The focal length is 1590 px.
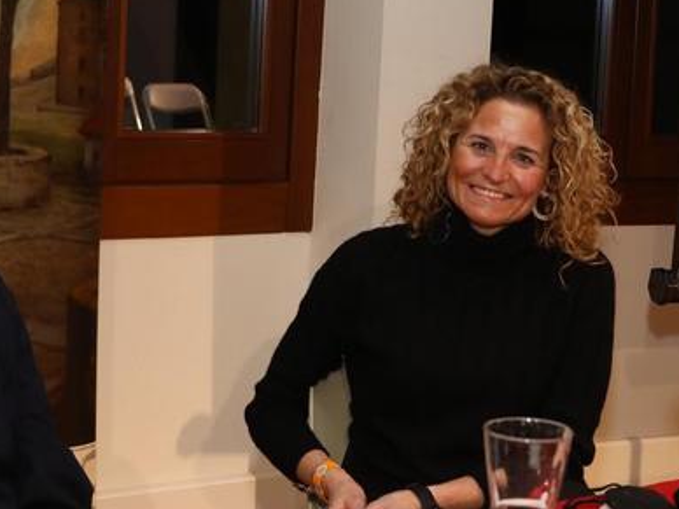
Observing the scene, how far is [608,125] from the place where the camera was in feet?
13.9

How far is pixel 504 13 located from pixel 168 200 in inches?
43.1

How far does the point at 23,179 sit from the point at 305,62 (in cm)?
97

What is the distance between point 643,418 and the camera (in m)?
4.32

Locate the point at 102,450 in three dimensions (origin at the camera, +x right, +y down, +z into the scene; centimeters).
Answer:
(-53, 44, 361)

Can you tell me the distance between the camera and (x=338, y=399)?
2.77 metres

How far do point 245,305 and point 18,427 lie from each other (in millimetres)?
1702

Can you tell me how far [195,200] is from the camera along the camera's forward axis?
12.0 feet

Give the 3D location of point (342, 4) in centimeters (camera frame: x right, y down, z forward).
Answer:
(1, -59, 370)

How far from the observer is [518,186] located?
247 centimetres

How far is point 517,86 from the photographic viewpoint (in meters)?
2.52

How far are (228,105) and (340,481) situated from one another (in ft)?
5.12

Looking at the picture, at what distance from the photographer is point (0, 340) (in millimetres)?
2047

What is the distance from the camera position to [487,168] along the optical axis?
247 centimetres

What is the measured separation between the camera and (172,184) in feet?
12.0

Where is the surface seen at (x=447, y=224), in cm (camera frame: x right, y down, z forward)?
(17, -5, 256)

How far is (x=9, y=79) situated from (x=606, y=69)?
1.83 meters

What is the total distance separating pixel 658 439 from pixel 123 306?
5.27 feet
